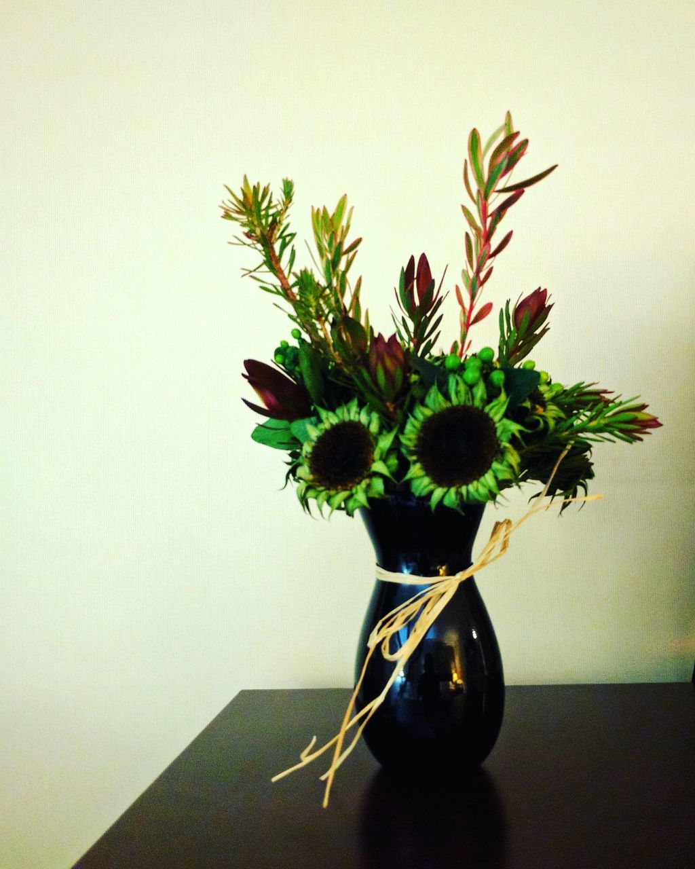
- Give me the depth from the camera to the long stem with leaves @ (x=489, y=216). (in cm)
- I'd say 82.3 centimeters.
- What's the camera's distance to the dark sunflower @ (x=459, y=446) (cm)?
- 73.6 centimeters from the camera.
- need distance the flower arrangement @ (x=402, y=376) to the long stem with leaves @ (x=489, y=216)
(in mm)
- Around 158 millimeters.
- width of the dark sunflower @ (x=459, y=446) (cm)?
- I'd put it at 9.0 centimeters.
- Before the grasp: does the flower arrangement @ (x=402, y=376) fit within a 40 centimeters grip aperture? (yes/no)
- yes
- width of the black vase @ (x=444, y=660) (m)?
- My estimate is 0.108 meters.
